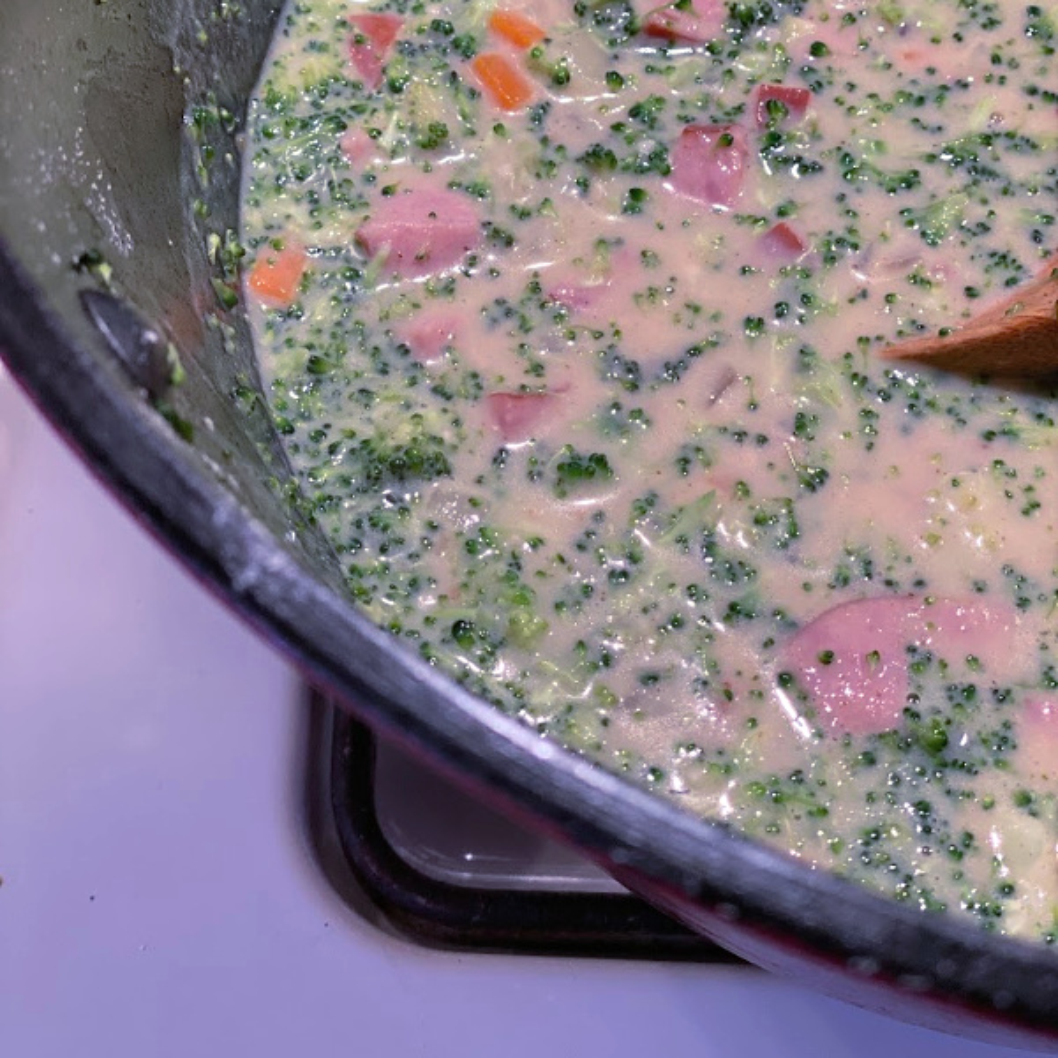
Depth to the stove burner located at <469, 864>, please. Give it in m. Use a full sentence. In camera coordinates, the stove burner located at <469, 864> has a depth of 0.438 m.
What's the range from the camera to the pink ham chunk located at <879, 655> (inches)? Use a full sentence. The distance between the lens and the pink ham chunk located at <879, 655> is 16.6 in.
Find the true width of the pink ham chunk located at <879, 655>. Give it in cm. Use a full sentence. Edge to edge, the pink ham chunk located at <879, 655> spans 2.4 cm.
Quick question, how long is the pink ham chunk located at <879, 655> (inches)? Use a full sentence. The actual length of the pink ham chunk located at <879, 655> is close to 1.6 in.
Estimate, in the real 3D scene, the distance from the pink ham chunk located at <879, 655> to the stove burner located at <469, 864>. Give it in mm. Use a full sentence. In the real scene, the pink ham chunk located at <879, 655> and the stove burner located at <469, 864> are separated by 91 mm, point to point.
